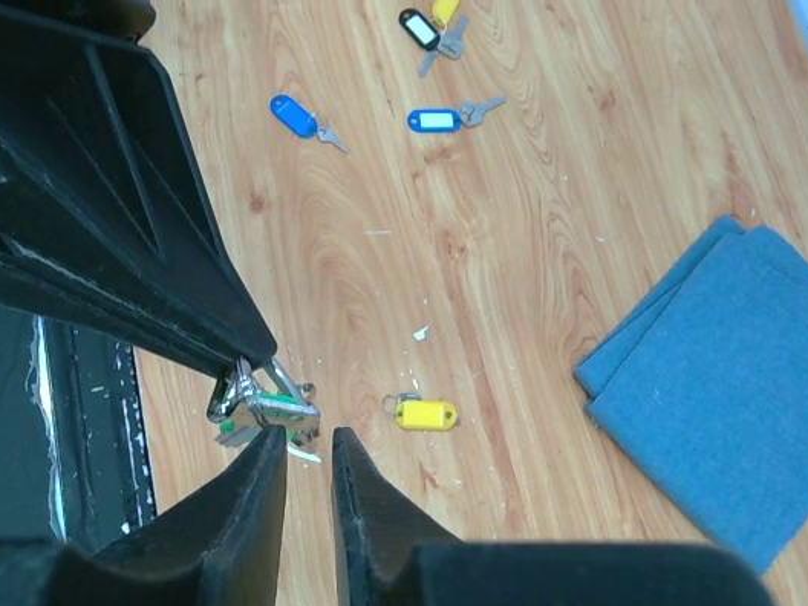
- Would shifting the gripper to the right, as the camera sees it, shrink its sideways misalignment with the yellow tag @ x=415, y=413?
A. no
B. yes
- B.
- If each object's y is its pixel distance from the top edge of the image, which is farther from zero, the yellow tag @ x=415, y=413 or the blue-tagged key @ x=302, y=123?
A. the blue-tagged key
B. the yellow tag
- B.
